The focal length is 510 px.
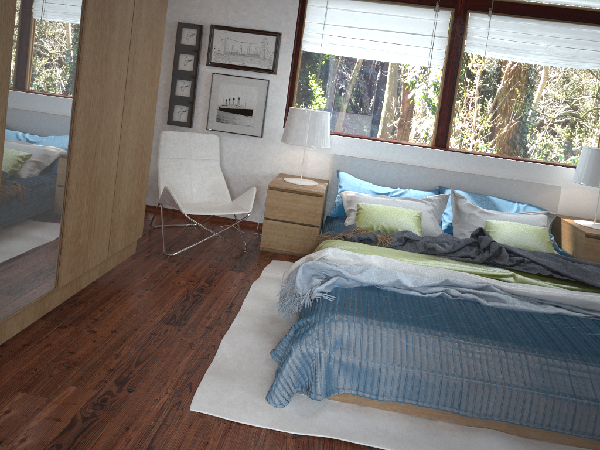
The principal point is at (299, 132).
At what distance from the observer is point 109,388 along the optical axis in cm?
197

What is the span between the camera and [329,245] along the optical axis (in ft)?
9.62

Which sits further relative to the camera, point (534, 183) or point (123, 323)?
point (534, 183)

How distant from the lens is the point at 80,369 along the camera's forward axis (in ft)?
6.79

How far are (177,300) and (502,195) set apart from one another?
276 centimetres

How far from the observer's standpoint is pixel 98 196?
250cm

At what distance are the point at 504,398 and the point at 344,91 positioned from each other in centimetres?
292

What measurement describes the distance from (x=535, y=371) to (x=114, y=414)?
161 centimetres

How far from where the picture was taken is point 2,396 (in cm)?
184

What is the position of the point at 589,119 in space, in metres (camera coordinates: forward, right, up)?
(4.26, 2.41, 0.11)

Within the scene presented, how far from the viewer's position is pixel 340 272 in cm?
250

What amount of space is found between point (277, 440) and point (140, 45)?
1966 mm

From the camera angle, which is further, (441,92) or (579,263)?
(441,92)

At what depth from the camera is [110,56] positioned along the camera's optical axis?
243cm

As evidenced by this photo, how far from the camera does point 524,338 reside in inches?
86.5

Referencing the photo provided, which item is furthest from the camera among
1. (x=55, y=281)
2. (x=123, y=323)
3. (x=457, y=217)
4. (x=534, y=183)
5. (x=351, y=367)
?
(x=534, y=183)

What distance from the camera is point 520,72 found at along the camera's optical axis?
432 centimetres

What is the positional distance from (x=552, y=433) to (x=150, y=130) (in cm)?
244

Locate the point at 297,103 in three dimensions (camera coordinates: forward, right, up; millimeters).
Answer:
(4552, -18, 257)

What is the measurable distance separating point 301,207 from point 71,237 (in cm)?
184

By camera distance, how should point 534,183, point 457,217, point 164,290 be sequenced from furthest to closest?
1. point 534,183
2. point 457,217
3. point 164,290

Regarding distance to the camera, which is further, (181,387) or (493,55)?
(493,55)

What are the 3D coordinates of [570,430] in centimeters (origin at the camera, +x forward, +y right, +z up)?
(195, 103, -113)
